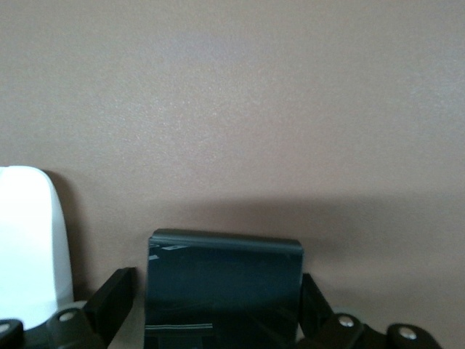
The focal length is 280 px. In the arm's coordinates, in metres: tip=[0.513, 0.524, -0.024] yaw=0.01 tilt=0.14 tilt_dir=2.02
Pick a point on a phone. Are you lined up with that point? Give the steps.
Phone: at (223, 288)
Spot straight below the gripper: (215, 278)
Gap right in the picture ≈ 0.007 m
Gap up in the picture ≈ 0.007 m (measured in the arm's xy plane; from this camera angle, the point appears below the landing spot)
Picture right, in the arm's axes = (cos(yaw), sin(yaw)) = (cos(0.01), sin(0.01)) = (1.000, 0.010)
Picture up, in the arm's axes = (-sin(yaw), cos(yaw)) = (-0.010, 1.000)
Move = gap right * picture right + gap up * picture up = 0.007 * (1.000, 0.010) + 0.007 * (-0.010, 1.000) = (0.007, 0.007) m
Goal = tip + move = (0.513, 0.524) + (0.007, 0.007) = (0.520, 0.531) m
Distance to move = sqrt(0.007^2 + 0.007^2) = 0.010 m
Lined up (within 0.02 m)? 0.010 < 0.02, so yes
